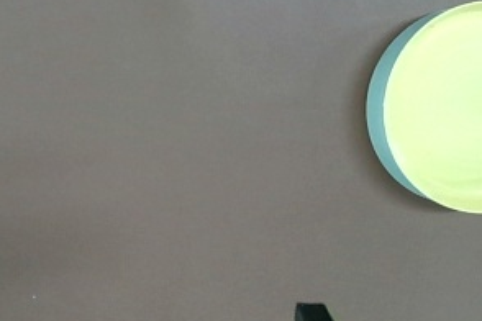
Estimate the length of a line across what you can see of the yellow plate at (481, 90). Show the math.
Physical span ~ 18.8 cm
Opposite edges: (479, 2), (479, 212)
Span in pixels = 212 - 2 = 210 px
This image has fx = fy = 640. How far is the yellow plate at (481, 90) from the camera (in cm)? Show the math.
Depth = focal length * physical span / span in pixels = 640 * 18.8 / 210 = 57.3 cm
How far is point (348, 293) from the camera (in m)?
0.589
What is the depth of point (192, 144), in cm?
57.4
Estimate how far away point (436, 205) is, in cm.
58.6
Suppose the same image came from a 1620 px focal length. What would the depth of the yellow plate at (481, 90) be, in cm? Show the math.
Depth = focal length * physical span / span in pixels = 1620 * 18.8 / 210 = 145.0 cm
